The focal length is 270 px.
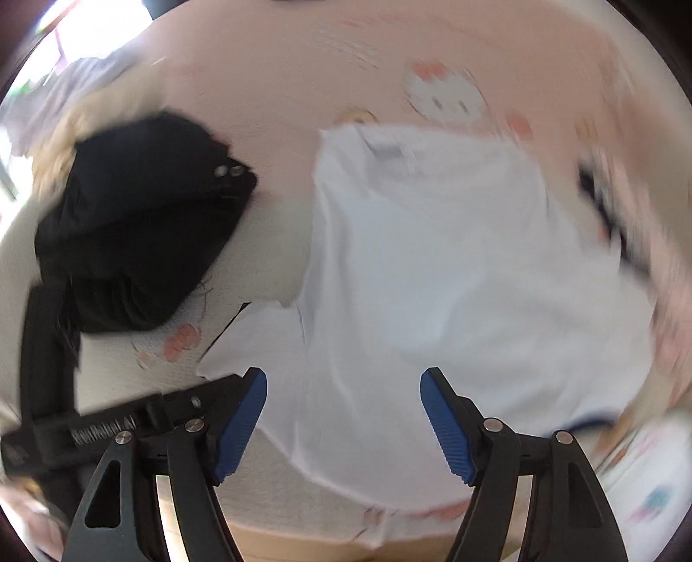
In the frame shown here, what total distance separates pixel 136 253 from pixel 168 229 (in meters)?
0.042

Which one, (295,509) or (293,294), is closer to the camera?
(295,509)

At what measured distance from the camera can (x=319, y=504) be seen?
6.24 inches

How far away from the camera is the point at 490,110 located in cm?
37.0

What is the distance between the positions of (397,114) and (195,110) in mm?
392

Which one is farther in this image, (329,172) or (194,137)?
(329,172)

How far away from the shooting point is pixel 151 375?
22.1cm

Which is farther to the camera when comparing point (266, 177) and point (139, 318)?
point (266, 177)

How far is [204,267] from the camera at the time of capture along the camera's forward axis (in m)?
0.272

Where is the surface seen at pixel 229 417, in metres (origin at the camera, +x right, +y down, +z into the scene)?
(-0.038, 0.040, 0.076)

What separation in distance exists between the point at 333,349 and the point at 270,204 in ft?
0.717

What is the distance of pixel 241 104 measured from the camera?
0.373 meters

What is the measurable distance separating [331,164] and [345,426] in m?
0.280

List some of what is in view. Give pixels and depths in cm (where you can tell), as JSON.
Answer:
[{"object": "white shirt", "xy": [432, 268]}, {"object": "black garment", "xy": [143, 242], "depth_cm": 19.8}]

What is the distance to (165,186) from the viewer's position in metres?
0.198

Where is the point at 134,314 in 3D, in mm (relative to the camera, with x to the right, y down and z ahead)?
(-216, 17, 212)

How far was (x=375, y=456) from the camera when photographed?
0.162 metres

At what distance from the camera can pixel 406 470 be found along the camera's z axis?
0.155 m
